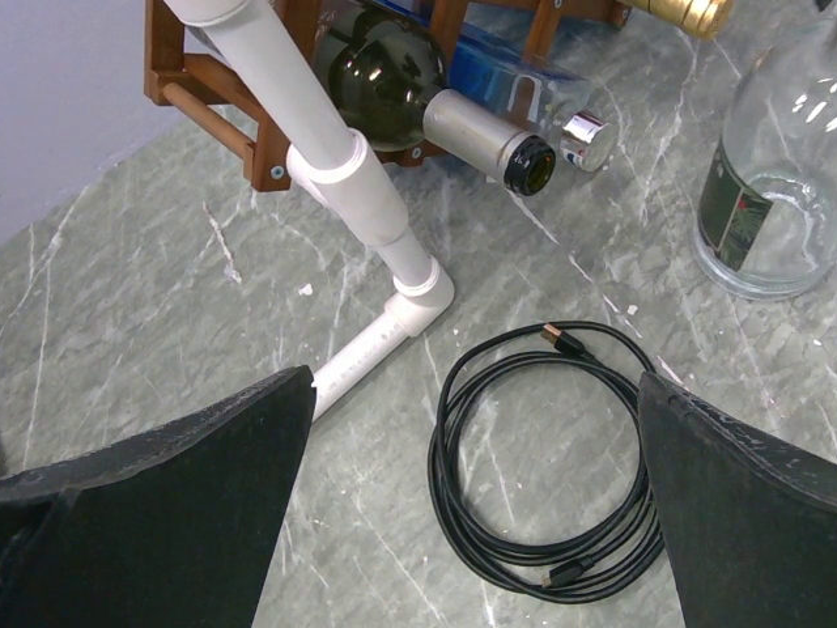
Fingertips to the bottle @ column 827, row 127, what's the distance? Answer: That's about 8.3in.
